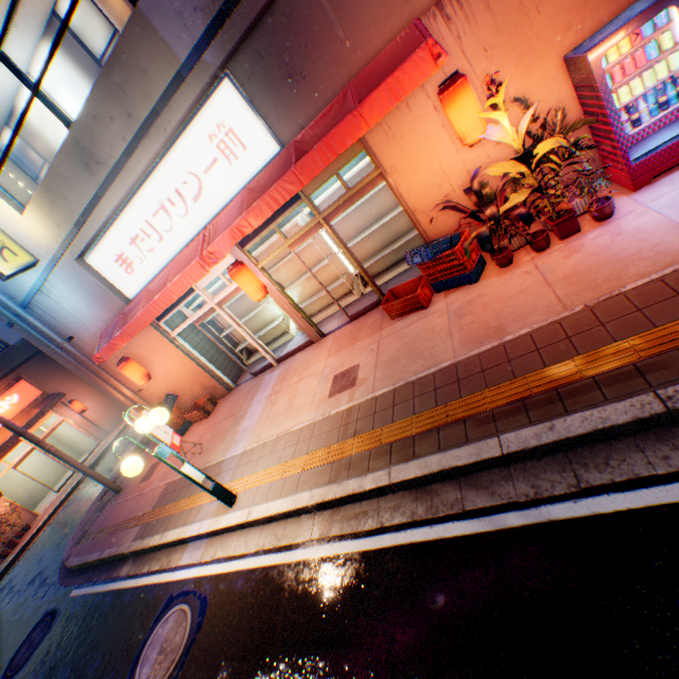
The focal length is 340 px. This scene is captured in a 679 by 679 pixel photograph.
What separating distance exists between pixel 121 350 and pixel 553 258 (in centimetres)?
1137

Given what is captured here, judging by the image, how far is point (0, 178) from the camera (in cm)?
812

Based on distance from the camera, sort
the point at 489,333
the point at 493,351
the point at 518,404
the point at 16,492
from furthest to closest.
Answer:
the point at 16,492 > the point at 489,333 > the point at 493,351 > the point at 518,404

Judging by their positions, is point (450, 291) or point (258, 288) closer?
point (450, 291)

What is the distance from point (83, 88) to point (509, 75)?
842cm

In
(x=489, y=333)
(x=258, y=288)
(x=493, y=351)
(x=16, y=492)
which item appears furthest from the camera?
(x=16, y=492)

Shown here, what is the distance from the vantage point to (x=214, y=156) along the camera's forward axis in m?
6.82

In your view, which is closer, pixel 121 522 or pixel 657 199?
pixel 657 199

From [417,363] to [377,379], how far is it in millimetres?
804

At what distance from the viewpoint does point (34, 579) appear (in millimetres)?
10711

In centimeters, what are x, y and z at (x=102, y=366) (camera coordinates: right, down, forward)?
(-772, 88, 1105)

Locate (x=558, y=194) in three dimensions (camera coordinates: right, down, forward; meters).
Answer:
(3.30, -2.18, 5.11)

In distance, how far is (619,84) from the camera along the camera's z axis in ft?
14.7

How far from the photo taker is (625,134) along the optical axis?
15.3 ft

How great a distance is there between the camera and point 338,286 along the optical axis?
9.97 m

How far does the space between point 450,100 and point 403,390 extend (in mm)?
4297

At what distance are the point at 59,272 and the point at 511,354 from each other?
1086 cm

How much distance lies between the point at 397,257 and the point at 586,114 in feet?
15.4

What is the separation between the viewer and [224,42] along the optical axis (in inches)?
218

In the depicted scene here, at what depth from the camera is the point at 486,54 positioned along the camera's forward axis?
508 centimetres

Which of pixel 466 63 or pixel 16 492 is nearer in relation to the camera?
pixel 466 63

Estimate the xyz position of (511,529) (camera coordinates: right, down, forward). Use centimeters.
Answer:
(158, 175, 312)

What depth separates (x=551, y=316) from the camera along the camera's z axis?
14.4 feet
